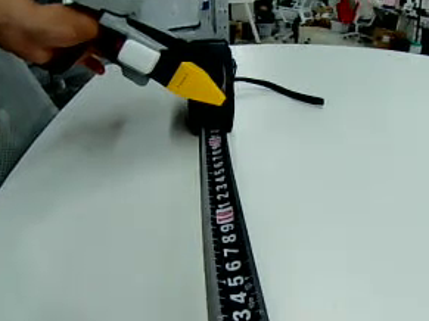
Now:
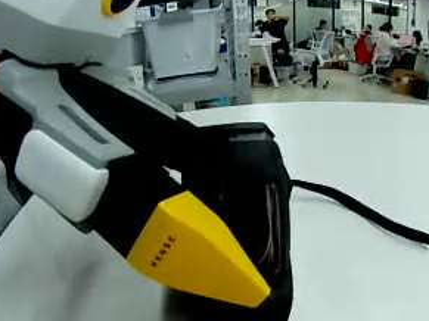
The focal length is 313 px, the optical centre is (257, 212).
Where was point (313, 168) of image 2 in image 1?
[260, 77]
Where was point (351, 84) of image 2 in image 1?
[333, 41]
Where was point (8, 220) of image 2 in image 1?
[50, 118]
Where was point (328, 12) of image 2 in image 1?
out of view
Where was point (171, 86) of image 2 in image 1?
hidden
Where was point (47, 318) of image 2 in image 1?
[97, 142]
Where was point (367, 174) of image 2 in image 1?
[296, 80]
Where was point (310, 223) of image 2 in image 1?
[251, 98]
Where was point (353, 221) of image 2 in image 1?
[277, 98]
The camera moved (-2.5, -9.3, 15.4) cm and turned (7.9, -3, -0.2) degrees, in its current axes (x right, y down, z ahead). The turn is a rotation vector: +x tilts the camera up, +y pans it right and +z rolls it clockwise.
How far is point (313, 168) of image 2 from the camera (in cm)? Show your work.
Match in image 1: (260, 77)
Lens distortion: too large to triangulate
Estimated depth ≈ 29.1 cm
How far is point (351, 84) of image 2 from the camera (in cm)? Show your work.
Match in image 1: (333, 41)
Lens distortion: too large to triangulate
Estimated depth ≈ 427.9 cm
